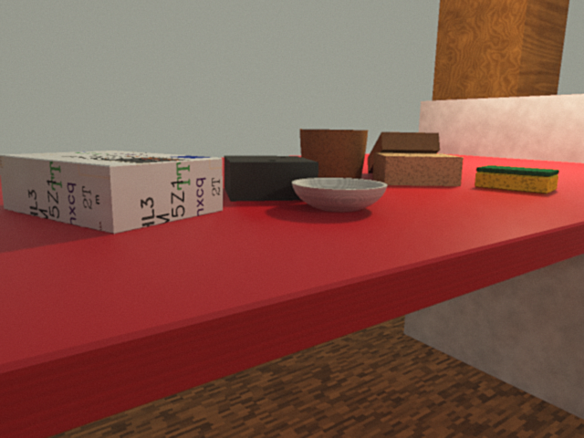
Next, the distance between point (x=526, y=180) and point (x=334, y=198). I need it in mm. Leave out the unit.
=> 303
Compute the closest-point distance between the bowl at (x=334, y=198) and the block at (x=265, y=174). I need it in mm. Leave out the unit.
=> 5
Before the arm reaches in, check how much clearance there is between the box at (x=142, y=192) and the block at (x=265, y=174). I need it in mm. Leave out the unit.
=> 43
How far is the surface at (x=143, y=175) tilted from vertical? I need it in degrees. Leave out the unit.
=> 0
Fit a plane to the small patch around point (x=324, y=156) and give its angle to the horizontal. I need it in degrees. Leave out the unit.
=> 84
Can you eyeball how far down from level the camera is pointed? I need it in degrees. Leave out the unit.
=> 12
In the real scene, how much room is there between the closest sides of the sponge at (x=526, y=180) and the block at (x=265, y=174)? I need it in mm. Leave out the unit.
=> 234
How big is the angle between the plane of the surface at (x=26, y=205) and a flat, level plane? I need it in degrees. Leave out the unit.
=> 90
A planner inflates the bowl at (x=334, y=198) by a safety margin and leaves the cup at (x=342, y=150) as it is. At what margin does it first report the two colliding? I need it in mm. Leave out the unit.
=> 171
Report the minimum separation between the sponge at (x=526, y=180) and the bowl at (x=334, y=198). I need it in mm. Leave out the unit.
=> 217
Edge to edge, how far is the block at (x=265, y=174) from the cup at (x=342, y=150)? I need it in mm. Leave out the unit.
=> 83
